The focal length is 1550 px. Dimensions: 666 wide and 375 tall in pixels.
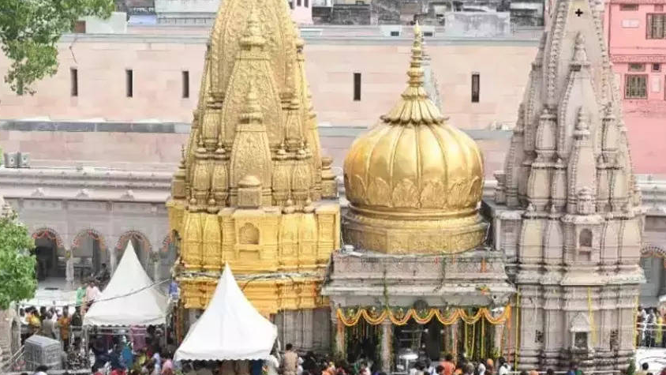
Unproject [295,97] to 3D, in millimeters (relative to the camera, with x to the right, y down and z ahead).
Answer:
(-641, -1539, 26511)

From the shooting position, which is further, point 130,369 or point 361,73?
point 361,73

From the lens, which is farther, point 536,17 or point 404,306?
point 536,17

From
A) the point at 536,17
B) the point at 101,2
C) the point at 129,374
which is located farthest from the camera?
the point at 536,17

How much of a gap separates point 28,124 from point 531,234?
19979 millimetres

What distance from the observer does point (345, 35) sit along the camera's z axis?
149 ft

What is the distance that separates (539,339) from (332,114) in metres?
19.0

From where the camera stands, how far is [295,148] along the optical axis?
84.7ft

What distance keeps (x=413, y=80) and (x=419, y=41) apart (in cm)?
83

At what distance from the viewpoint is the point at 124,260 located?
1070 inches

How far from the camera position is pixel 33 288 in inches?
829

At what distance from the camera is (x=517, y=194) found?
26.1 meters

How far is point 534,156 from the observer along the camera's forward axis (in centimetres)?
2573

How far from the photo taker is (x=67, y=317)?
27859 mm

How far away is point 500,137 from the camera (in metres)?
39.9

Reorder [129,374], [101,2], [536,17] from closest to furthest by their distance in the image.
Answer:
1. [129,374]
2. [101,2]
3. [536,17]

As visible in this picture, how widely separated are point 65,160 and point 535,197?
18614mm

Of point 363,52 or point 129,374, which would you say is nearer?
point 129,374

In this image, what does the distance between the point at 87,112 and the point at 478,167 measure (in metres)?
21.0

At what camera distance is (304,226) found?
2543 centimetres

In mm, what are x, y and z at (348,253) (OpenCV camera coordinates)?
(251, 1069, 25232)

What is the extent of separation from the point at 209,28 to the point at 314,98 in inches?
408

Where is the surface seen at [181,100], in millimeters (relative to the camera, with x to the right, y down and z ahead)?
(-4314, -2477, 44244)
